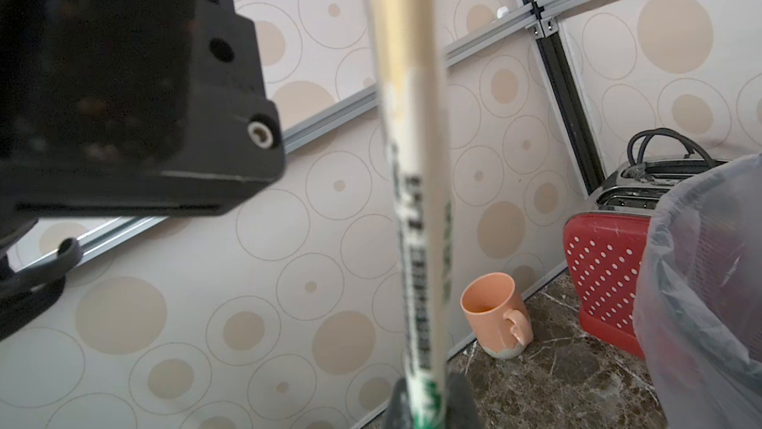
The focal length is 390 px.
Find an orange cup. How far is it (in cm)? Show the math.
Location: (505, 308)
Edges: (472, 329), (523, 303)
Size in pixels = sqrt((523 - 472)^2 + (329 - 303)^2) = 57 px
True size ≈ 8.4 cm
Distance = focal length * true size / size in pixels = 390 * 8.4 / 57 = 57.5 cm
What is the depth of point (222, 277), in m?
0.585
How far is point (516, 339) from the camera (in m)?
0.585
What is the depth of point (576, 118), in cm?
74.8
